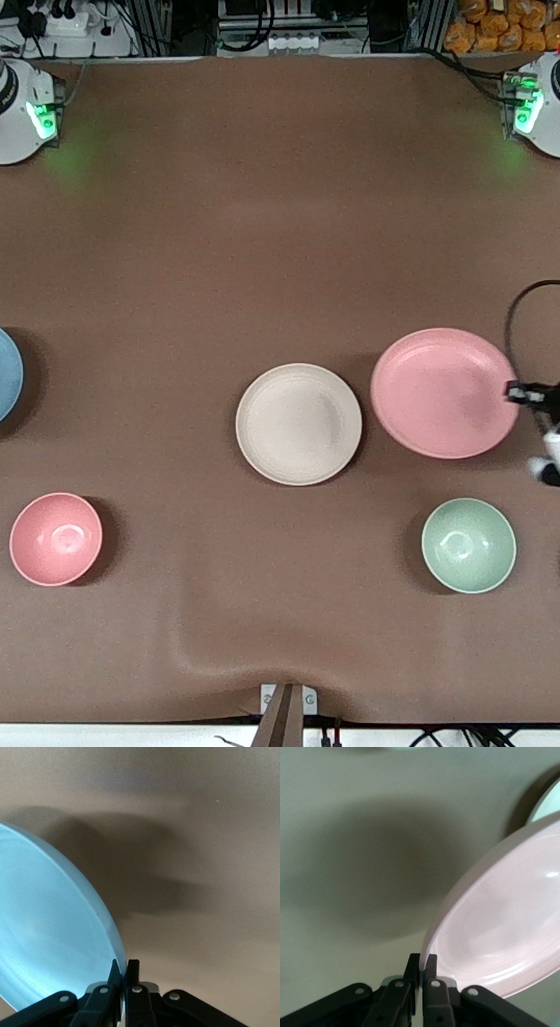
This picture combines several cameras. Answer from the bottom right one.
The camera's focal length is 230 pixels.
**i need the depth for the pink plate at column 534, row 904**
19 centimetres

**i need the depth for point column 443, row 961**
18 centimetres

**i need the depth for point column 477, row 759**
25 centimetres

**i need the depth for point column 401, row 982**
12 centimetres

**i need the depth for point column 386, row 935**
34 centimetres

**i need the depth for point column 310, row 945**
31 centimetres

